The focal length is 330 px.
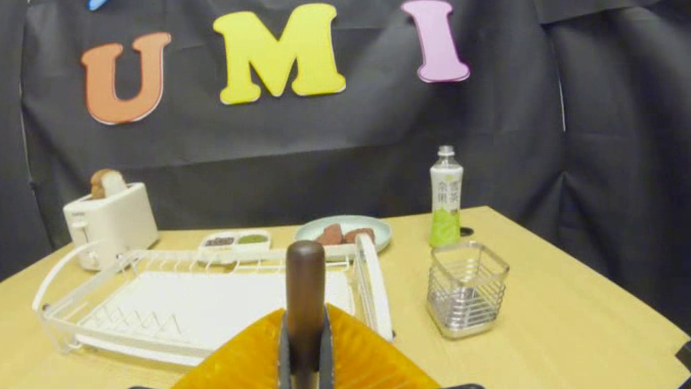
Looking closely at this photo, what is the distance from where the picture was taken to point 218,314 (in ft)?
1.302

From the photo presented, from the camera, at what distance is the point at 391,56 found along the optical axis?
828 mm

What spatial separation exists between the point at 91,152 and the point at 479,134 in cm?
115.3

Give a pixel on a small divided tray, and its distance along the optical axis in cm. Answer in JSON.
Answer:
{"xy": [235, 243], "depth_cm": 64.9}

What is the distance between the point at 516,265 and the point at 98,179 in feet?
2.678

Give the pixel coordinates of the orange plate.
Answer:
[246,363]

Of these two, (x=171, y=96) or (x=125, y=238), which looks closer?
(x=125, y=238)

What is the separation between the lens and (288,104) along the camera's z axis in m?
0.829

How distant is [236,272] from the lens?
0.531 m

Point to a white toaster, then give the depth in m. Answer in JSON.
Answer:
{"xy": [111, 220], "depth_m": 0.494}

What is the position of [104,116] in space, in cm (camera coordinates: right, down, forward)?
(-68.9, -25.6, 74.1)

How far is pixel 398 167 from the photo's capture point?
2.947ft

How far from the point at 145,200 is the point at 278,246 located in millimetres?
330

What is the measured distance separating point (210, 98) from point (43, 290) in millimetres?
707

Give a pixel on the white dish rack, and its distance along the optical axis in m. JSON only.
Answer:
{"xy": [123, 304], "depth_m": 0.387}

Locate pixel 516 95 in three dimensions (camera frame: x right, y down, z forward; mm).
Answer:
(539, -337, 877)

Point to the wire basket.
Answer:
(467,289)

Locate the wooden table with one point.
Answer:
(563, 355)

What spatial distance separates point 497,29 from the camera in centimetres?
82.9

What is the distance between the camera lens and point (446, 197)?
22.61 inches

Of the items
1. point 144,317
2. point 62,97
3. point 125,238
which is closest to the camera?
point 144,317

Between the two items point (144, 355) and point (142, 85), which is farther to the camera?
point (142, 85)

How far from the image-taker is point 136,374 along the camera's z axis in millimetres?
255
